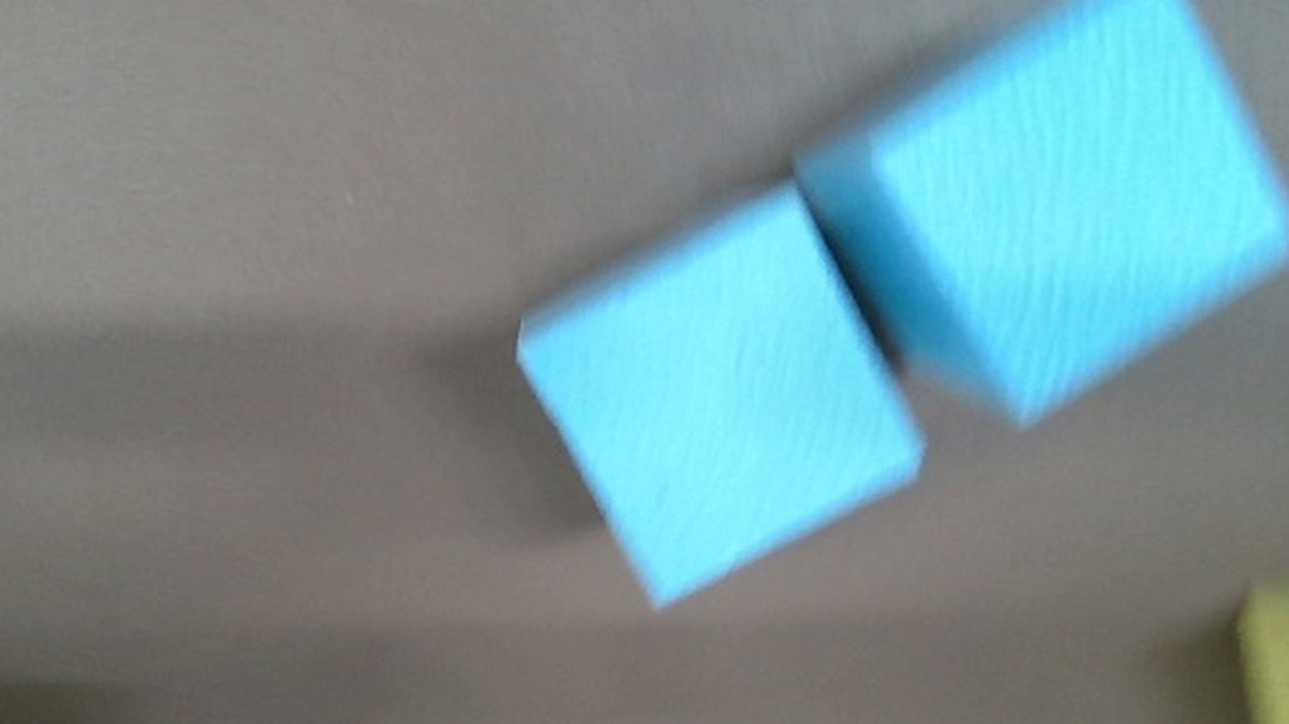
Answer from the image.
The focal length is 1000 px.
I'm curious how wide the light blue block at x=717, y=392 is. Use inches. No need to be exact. My estimate is 2 in.
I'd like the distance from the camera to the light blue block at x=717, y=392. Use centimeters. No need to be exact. Estimated at 19 cm.
